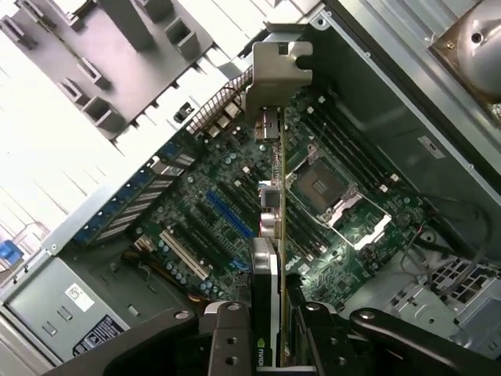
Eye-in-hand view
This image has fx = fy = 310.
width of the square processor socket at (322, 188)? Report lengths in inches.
2.3 inches.
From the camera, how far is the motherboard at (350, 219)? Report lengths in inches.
16.8 inches.
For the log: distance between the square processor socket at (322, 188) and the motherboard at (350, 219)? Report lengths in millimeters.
58 millimeters.
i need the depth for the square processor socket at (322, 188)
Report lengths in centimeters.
42.3 centimeters.
